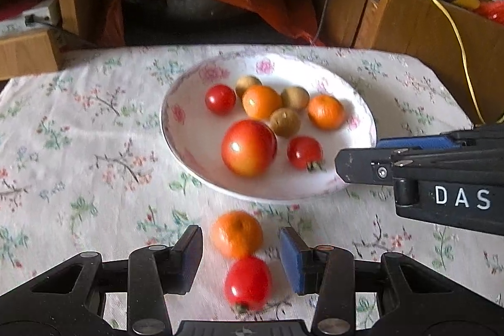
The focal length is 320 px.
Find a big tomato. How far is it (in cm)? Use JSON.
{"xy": [249, 148], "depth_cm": 22.6}
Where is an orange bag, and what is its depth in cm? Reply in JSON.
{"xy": [244, 0], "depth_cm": 39.9}
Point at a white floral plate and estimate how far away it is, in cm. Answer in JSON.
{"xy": [194, 168], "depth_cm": 22.4}
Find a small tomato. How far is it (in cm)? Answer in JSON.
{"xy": [247, 282], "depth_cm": 18.0}
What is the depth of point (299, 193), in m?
0.236
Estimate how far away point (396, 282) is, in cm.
7.6
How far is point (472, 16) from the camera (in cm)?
36.0
